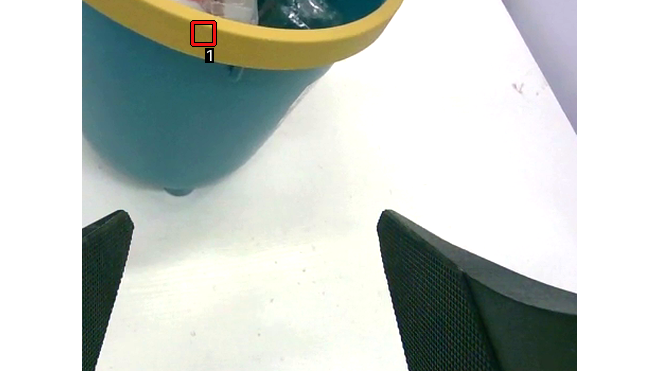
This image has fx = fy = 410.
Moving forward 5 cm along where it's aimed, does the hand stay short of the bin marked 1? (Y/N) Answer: Y
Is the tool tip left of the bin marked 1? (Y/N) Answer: N
